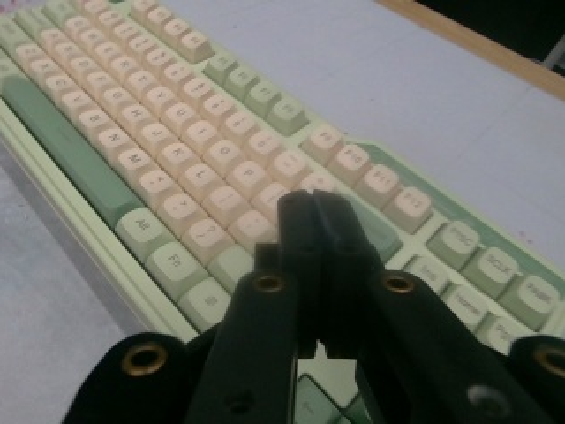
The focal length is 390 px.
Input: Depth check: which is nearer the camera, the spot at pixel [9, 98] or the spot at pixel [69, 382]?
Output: the spot at pixel [69, 382]
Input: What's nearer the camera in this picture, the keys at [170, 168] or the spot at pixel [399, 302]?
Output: the spot at pixel [399, 302]
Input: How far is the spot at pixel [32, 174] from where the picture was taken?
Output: 19.0 cm
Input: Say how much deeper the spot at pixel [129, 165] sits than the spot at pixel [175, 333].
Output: 3.6 cm
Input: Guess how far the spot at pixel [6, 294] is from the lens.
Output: 16.8 cm
